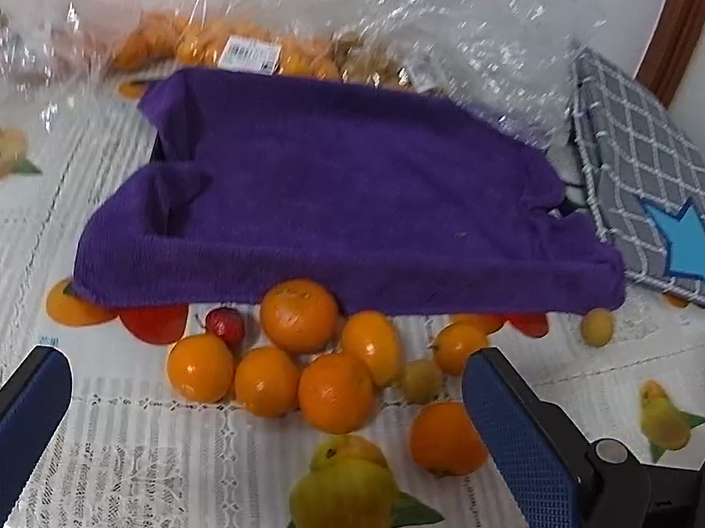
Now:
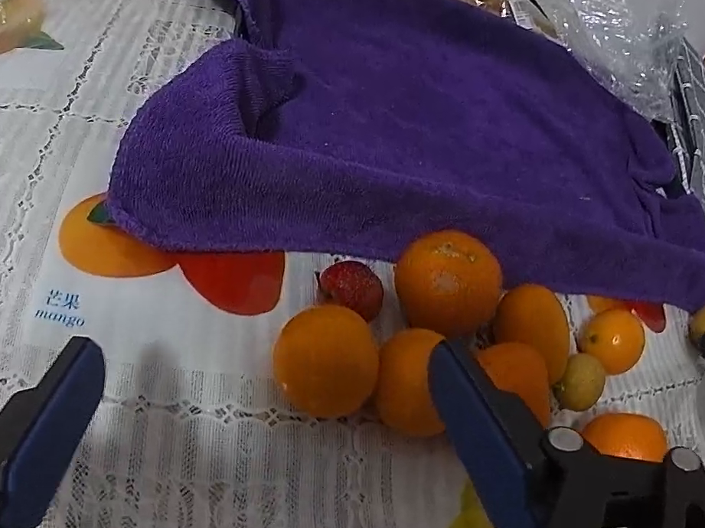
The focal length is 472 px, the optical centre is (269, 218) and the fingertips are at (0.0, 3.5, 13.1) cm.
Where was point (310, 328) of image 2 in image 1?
[187, 350]
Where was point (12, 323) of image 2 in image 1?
[19, 357]
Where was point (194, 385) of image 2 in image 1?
[126, 387]
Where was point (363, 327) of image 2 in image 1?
[223, 348]
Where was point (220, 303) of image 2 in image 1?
[145, 338]
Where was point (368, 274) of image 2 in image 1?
[236, 314]
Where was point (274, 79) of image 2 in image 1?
[186, 183]
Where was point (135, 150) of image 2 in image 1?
[87, 247]
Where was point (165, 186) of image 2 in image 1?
[107, 269]
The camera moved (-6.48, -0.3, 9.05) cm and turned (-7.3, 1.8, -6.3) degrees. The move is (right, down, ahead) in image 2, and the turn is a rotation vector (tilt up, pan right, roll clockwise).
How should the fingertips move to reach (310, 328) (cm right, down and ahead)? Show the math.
Match in image 1: (187, 350)
Lens distortion: small
With the camera's turn undone = (187, 350) rotated by (7.3, -1.8, 6.3) degrees = (163, 277)
Shift in x = 163 - 310 = -147 px
Pixels from centre = 163 - 269 = -106 px
Depth = (focal length · move right - pixels from centre · move ahead) / shift = (472 · (-6.48) - (-106) · 9.05) / (-147) = (-3058.56 - (-959.3)) / (-147) = -2099.26 / (-147) = 14.3 cm
Right of the camera = (x - centre x) · depth / focal length = (310 - 269) · 14.3 / 472 = 1.2 cm
Down from the camera = (y - centre y) · depth / focal length = (328 - 218) · 14.3 / 472 = 3.3 cm
From the fingertips = (right, down, depth) - fingertips = (1.2, 3.3, 14.3) - (0.0, 3.5, 13.1) = (1.2, -0.2, 1.2) cm
Would closing now pinch that exact spot? maybe
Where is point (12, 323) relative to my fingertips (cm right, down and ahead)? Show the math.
Match in image 1: (19, 357)
Lens distortion: too large to triangulate
Depth by eye ≈ 13.7 cm
Right of the camera ≈ -8.5 cm
Down from the camera ≈ 3.5 cm
From the fingertips = (right, down, depth) - fingertips = (-8.5, 3.5, 13.7) - (0.0, 3.5, 13.1) = (-8.5, 0.0, 0.6) cm
Would closing now pinch that exact spot? no
